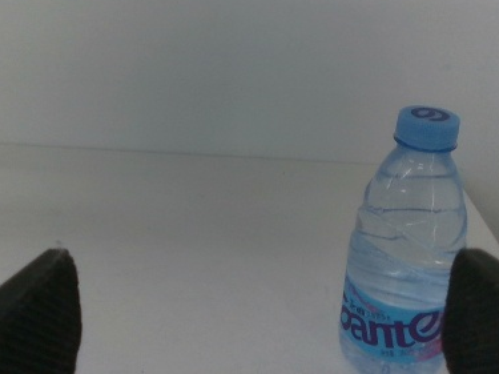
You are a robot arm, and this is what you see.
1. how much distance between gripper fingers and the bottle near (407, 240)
22.6 cm
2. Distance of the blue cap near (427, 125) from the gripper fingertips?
21.5 cm
